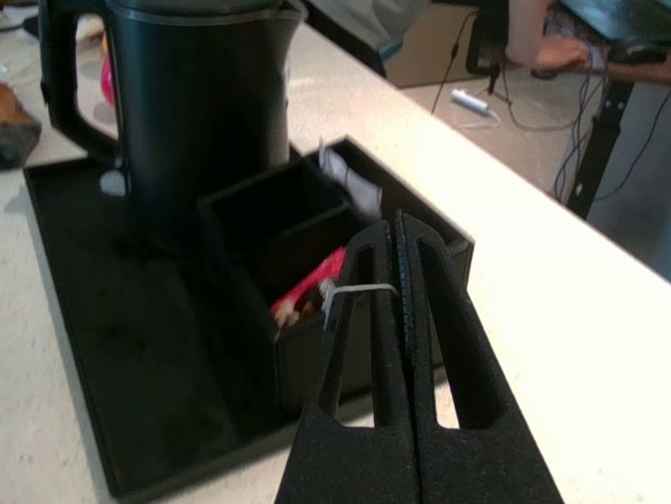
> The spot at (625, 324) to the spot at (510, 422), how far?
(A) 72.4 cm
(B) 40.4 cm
B
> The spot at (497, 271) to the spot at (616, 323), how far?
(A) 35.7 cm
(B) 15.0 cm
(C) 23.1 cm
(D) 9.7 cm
D
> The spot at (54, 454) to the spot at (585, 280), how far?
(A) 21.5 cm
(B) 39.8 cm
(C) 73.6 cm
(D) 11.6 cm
B
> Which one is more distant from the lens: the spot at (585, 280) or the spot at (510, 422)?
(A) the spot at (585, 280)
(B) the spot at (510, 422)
A
